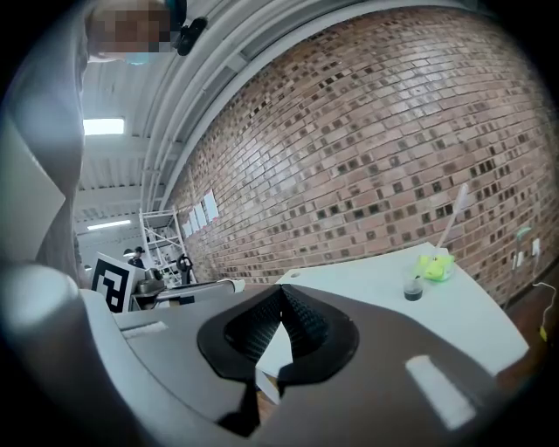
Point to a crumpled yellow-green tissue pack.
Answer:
(434, 266)

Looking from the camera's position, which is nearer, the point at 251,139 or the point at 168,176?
the point at 251,139

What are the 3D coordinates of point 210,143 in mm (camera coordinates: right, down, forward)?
(-745, -806, 1187)

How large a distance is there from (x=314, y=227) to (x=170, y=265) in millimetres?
2404

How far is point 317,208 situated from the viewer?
703 mm

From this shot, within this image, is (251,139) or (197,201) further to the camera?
(197,201)

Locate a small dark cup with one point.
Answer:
(412, 291)

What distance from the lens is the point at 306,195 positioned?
0.728m

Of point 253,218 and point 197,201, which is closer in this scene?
point 253,218

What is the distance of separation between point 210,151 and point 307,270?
1421 mm

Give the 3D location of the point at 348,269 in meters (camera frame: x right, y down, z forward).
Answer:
(0.316, 0.233, 0.555)

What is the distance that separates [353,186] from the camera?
1.937ft

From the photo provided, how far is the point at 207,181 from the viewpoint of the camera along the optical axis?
126.7 cm

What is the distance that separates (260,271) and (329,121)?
111.7 centimetres

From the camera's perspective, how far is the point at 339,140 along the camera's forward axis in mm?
588

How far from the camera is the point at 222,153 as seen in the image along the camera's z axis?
1.092 m

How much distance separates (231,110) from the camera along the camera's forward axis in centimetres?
98.5

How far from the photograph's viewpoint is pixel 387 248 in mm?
533

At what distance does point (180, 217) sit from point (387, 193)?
2.546m
